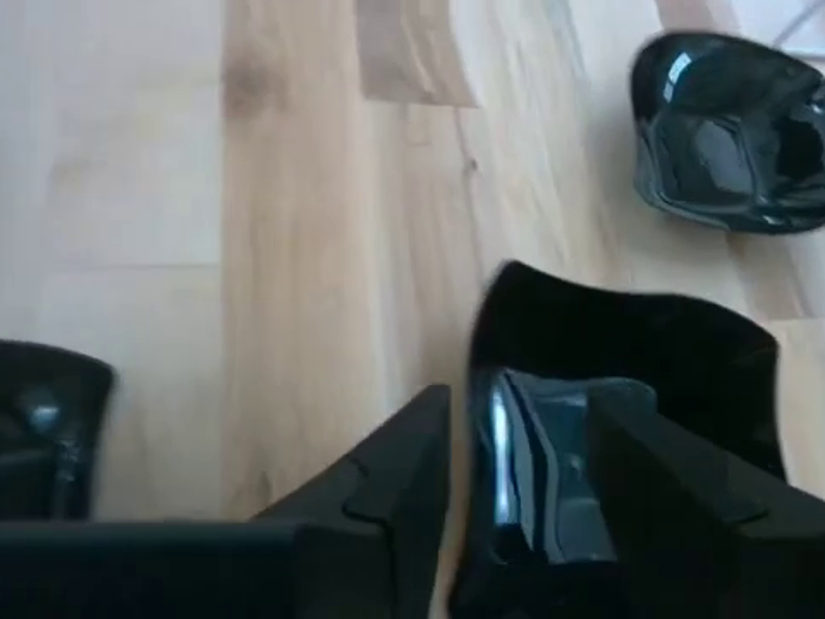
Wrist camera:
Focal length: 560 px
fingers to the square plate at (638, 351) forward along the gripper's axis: 3.8 centimetres
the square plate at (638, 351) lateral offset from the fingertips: Right: 3.5 centimetres
